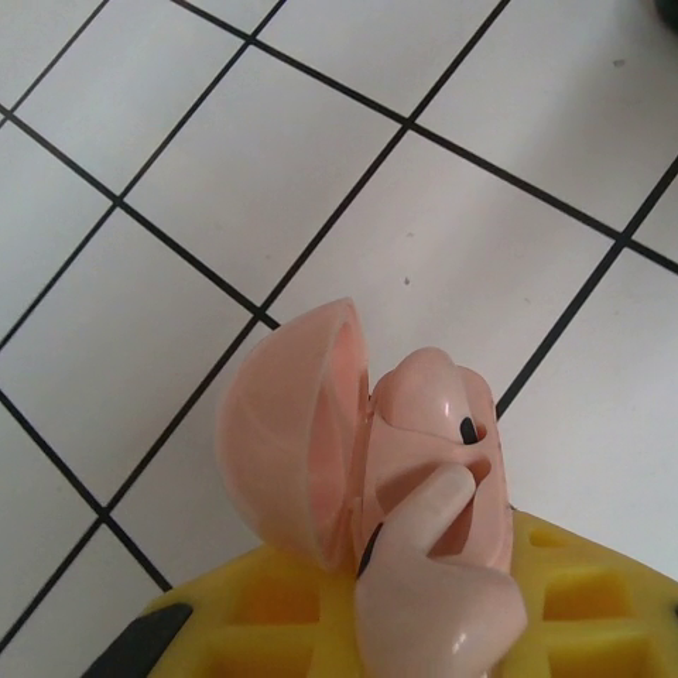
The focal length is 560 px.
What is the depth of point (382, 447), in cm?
8.1
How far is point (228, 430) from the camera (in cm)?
7.0
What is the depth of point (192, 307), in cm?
23.4
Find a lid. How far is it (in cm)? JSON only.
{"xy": [294, 408], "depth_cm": 6.9}
